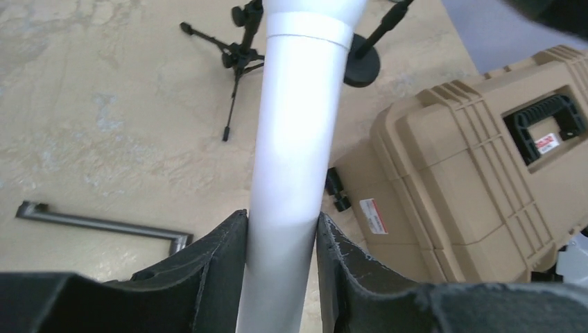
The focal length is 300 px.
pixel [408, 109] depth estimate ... 34.0 centimeters
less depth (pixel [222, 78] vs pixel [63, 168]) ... pixel [63, 168]
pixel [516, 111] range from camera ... 38.0 centimeters
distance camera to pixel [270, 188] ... 12.3 centimeters
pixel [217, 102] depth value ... 46.5 centimeters
